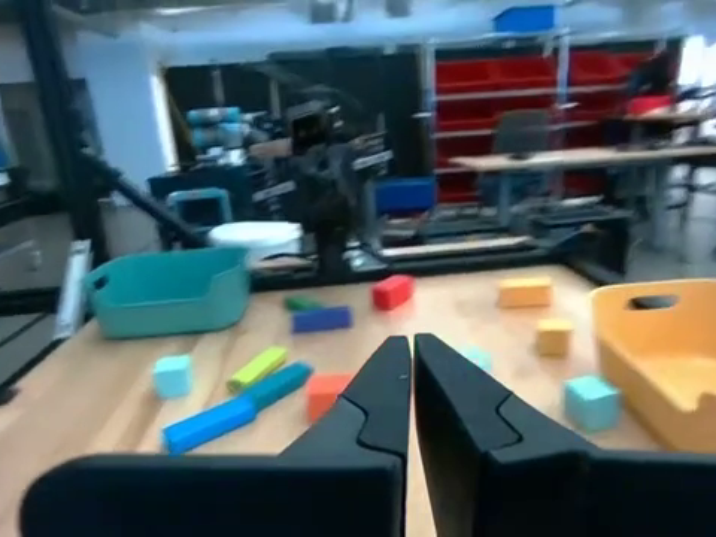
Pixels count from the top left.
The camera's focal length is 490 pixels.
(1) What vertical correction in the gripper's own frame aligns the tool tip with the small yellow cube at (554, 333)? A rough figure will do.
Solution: Down by 18 centimeters.
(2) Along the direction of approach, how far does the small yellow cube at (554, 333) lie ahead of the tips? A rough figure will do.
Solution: 35 centimeters.
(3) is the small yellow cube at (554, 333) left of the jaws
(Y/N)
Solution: N.
